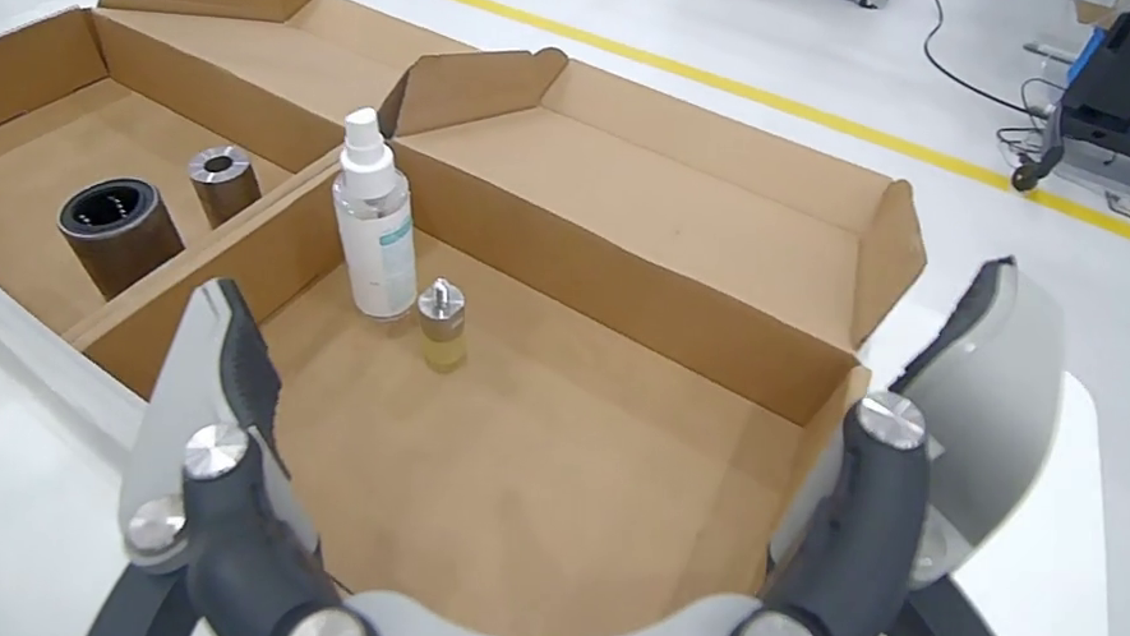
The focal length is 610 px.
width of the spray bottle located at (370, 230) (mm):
40
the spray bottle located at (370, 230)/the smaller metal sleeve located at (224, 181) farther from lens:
smaller metal sleeve
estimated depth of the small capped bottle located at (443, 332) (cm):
34.3
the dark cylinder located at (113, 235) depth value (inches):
12.5
